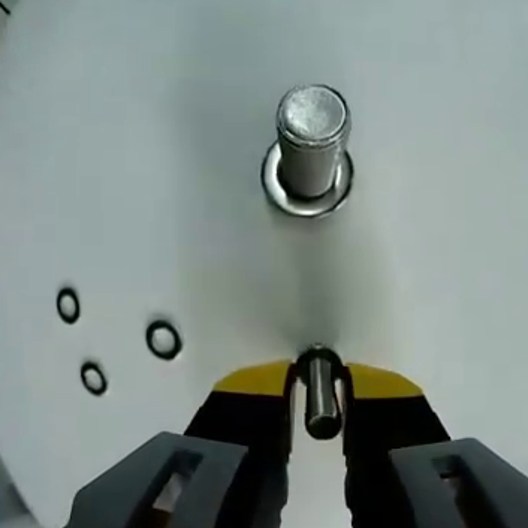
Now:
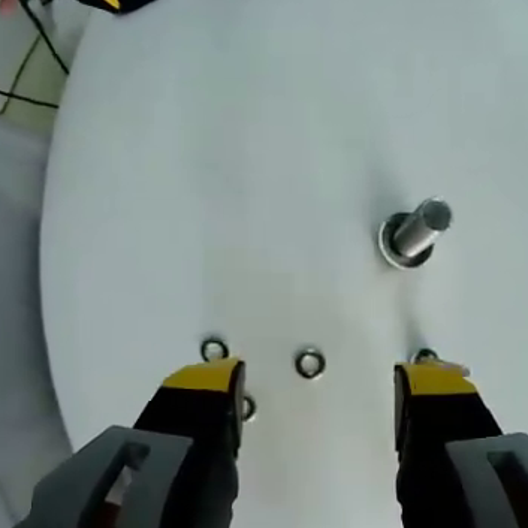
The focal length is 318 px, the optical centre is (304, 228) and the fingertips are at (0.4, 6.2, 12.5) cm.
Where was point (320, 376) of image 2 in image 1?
[180, 356]
